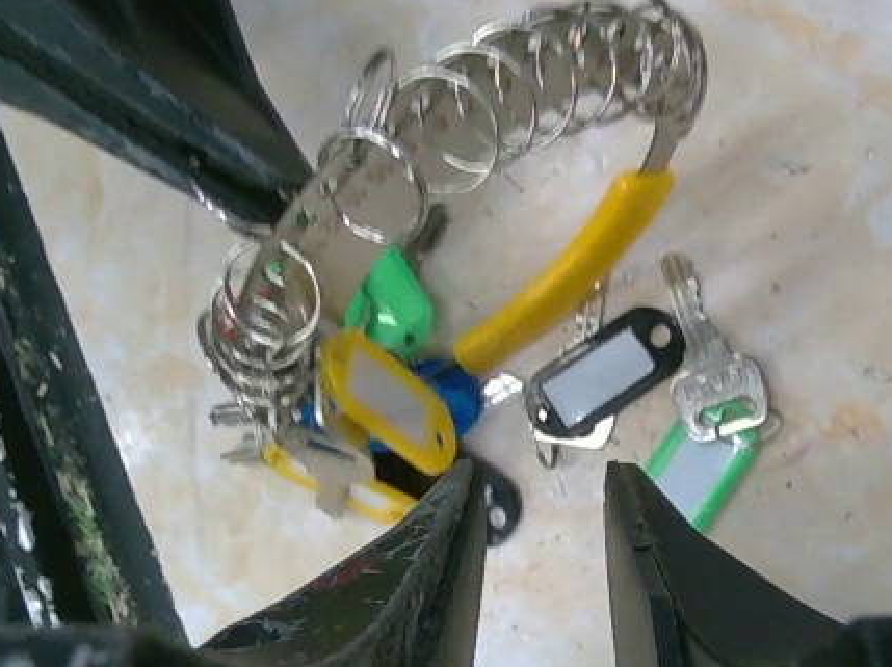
Is the green-tagged key located at x=697, y=474 sitting left or right of the yellow-tagged key located at x=373, y=389 in the photo? -> right
Can you tell me whether moving the gripper 1.3 centimetres forward would bring its fingertips beyond the yellow-tagged key located at x=373, y=389? Answer yes or no. -> no
